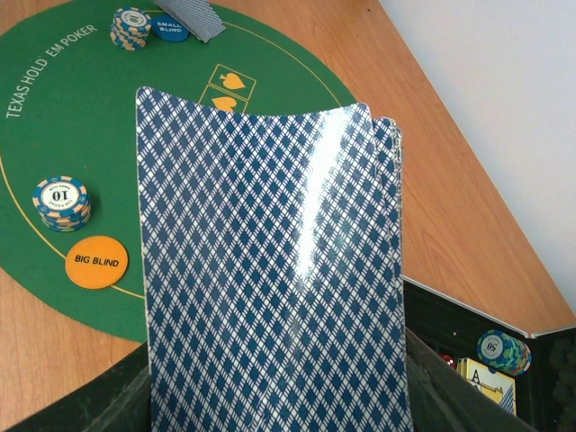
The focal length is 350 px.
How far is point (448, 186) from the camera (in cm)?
53.1
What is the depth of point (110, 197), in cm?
34.1
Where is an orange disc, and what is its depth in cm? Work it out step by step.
Position in the image: (96, 261)
Edge pixels: (96, 236), (96, 288)
Size in pixels = 288 - 236 = 52 px
True size ≈ 4.8 cm
Depth = focal length × true size / size in pixels = 350 × 4.8 / 52 = 32.3 cm
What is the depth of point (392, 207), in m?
0.080
